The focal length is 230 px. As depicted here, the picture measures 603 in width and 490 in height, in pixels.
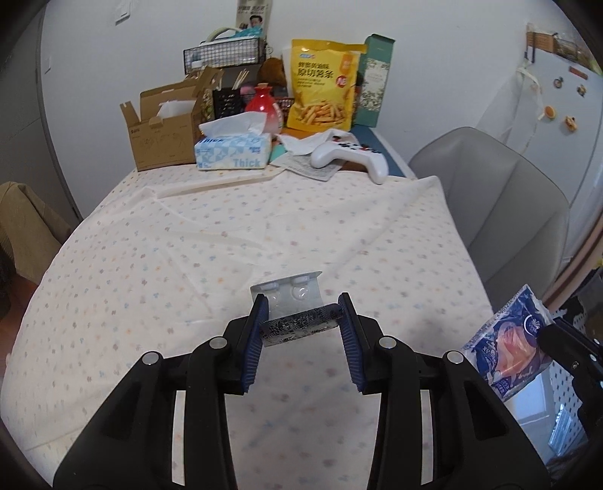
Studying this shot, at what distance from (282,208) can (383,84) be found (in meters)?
0.650

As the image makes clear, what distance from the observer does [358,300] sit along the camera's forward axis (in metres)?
0.239

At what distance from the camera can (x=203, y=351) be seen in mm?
73

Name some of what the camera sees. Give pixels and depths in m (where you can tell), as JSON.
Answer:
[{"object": "cardboard box", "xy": [162, 132], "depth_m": 0.380}, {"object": "white game controller", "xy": [351, 156], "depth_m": 0.427}, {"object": "tissue box", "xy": [232, 149], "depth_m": 0.383}, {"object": "red vase", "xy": [264, 109]}, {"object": "yellow snack bag", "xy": [322, 102], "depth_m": 0.558}, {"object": "folded silver pill blister pack", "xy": [292, 307], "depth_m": 0.115}]

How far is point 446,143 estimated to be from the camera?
1.549ft

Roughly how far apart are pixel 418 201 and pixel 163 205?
0.453 metres

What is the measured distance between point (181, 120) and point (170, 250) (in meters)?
0.287

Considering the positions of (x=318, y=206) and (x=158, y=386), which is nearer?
(x=158, y=386)

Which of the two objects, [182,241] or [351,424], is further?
[182,241]

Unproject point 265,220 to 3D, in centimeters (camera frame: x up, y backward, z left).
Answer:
(2.8, -30.5, 4.8)

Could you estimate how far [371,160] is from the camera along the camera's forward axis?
0.410m

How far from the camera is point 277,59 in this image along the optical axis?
24.17 inches

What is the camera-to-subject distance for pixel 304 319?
3.98 inches

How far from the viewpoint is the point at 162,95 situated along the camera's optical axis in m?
0.378

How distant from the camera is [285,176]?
0.409 m

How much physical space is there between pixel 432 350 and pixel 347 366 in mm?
95

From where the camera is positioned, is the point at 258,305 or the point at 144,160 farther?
the point at 144,160

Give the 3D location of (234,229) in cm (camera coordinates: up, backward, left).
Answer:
(1.5, -28.9, 8.5)
